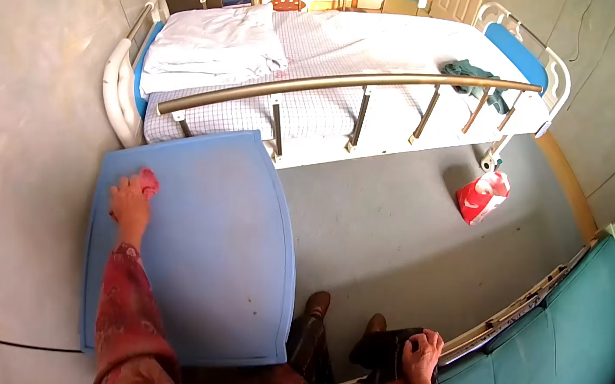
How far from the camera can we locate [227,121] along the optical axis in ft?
2.410

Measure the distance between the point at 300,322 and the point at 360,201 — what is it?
30.14 inches

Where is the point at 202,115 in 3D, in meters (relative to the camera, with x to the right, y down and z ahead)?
(-0.300, -0.221, 0.716)

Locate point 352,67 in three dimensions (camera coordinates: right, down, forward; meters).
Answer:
(0.186, -0.488, 0.974)

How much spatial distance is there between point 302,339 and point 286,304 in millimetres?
226

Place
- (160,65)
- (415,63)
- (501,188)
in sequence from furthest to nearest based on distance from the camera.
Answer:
(501,188) → (415,63) → (160,65)

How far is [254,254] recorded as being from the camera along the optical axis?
44.8 cm

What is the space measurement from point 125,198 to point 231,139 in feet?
0.853

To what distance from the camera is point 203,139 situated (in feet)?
1.829

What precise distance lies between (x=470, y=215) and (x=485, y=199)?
0.459ft

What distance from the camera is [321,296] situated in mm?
1030

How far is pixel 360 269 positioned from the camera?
3.678 ft

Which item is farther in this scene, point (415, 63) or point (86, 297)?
point (415, 63)

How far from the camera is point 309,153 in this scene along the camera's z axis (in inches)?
34.98

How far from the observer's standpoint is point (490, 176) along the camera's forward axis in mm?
1191

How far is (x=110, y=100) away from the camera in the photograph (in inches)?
22.07

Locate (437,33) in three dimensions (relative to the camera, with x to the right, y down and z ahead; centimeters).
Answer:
(73.1, -84.3, 115.4)

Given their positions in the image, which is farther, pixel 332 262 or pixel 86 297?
pixel 332 262

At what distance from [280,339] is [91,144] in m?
0.667

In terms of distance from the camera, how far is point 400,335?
0.573 meters

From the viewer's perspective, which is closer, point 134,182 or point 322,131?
point 134,182

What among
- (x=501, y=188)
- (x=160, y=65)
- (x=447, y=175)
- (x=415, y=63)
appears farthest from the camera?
(x=447, y=175)

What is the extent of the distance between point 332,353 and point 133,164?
908 millimetres
